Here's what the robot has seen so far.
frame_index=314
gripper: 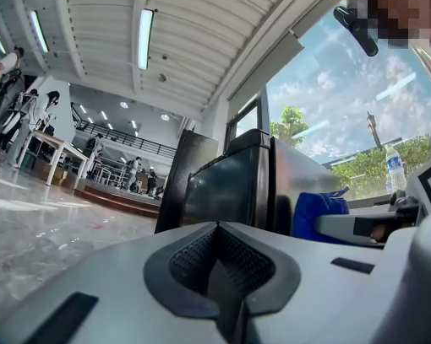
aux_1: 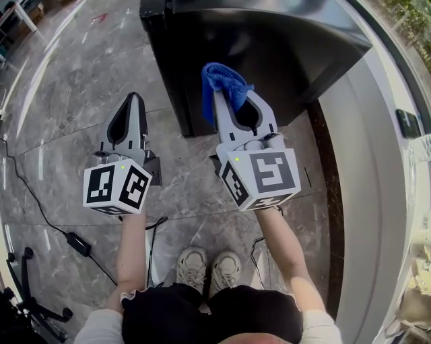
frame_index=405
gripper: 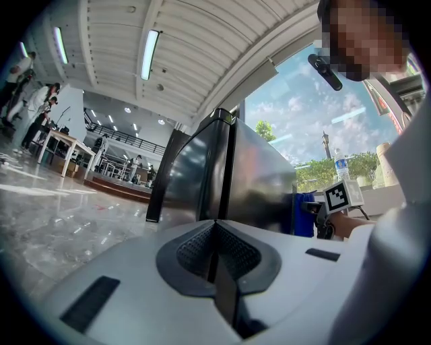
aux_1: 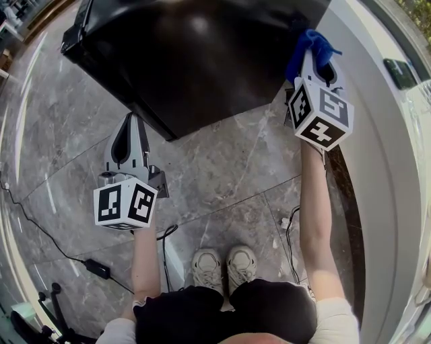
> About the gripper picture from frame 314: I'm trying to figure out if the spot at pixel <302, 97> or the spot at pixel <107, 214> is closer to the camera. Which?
spot at pixel <302, 97>
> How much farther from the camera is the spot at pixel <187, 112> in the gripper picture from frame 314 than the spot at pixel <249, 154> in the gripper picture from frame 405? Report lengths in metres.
3.24
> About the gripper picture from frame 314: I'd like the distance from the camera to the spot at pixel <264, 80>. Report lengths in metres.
1.47
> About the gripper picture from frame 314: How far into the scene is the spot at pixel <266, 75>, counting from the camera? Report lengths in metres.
1.43
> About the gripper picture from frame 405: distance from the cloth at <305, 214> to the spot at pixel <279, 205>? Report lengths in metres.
0.17
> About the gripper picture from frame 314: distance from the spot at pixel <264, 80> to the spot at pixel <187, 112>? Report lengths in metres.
2.51
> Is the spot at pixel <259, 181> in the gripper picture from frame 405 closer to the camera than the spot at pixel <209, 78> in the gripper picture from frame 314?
yes
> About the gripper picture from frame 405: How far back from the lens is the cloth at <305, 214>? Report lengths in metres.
0.26
